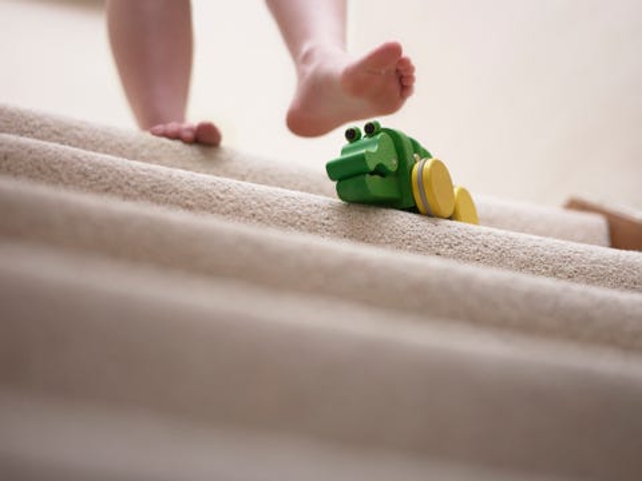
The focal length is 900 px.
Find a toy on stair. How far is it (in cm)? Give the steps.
Location: (397, 175)
Opposite edges: (341, 151), (476, 211)
Span in pixels = sqrt((476 - 341)^2 + (211 - 151)^2) = 148 px
Actual span: about 14.2 cm
Depth = focal length * actual span / span in pixels = 900 * 14.2 / 148 = 86.4 cm
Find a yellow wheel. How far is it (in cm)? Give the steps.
Location: (432, 189)
Opposite edges: (424, 159), (443, 218)
Span in pixels = sqrt((443 - 424)^2 + (218 - 159)^2) = 62 px
Actual span: about 5.9 cm
Depth = focal length * actual span / span in pixels = 900 * 5.9 / 62 = 85.6 cm
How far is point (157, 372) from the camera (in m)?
0.588
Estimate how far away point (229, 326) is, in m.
0.604
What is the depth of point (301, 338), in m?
0.605
